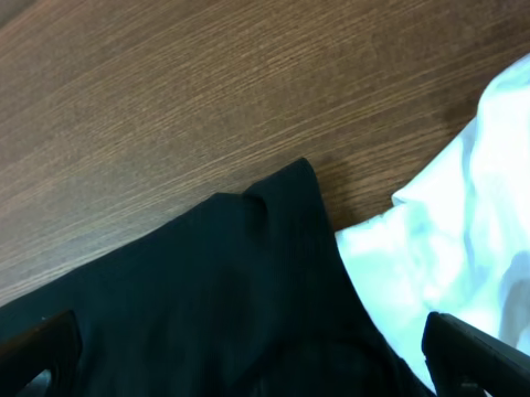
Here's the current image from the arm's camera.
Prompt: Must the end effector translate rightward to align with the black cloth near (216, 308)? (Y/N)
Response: N.

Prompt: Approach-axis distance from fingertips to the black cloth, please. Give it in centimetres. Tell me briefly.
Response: 7.0 cm more.

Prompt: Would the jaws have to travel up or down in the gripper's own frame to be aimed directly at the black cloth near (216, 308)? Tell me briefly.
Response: You'd move down.

